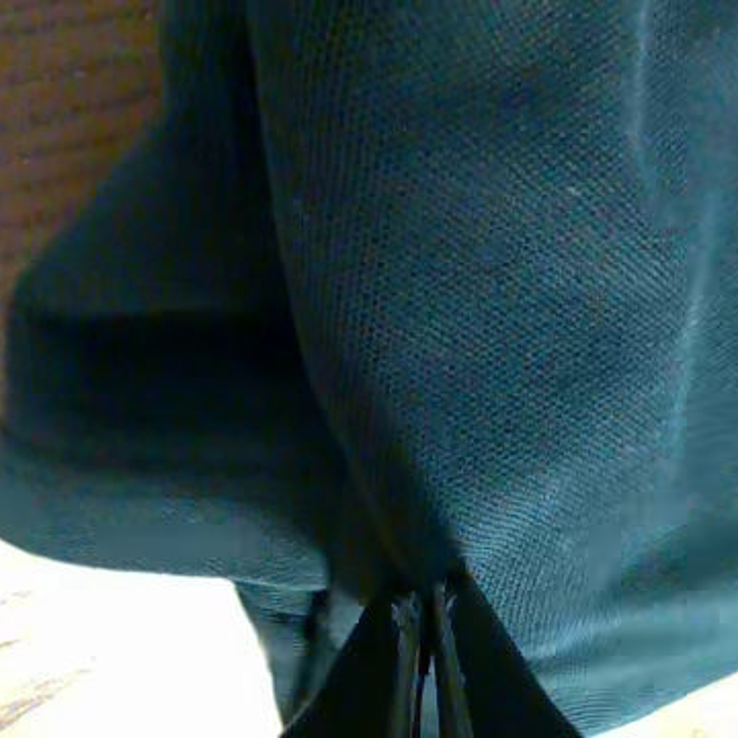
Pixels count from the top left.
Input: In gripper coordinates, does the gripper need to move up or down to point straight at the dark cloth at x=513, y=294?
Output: It's up.
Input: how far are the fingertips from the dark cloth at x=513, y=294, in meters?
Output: Close to 0.046 m.
